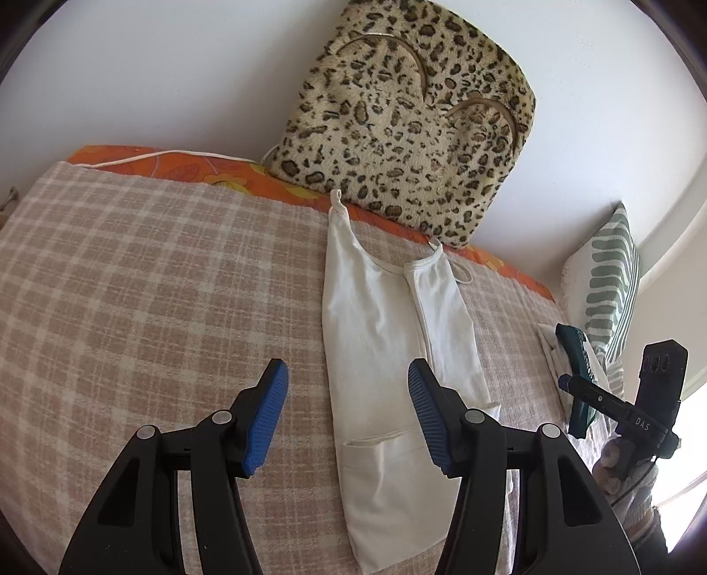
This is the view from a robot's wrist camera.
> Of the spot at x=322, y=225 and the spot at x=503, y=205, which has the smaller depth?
the spot at x=322, y=225
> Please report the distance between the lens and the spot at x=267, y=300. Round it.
about 21 centimeters
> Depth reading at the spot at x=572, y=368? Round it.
about 32 centimeters
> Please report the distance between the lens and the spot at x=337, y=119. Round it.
about 28 centimeters
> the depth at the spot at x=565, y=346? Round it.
about 34 centimeters
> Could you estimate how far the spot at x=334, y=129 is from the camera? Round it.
about 29 centimeters
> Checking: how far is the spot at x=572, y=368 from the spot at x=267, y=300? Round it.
about 46 centimeters
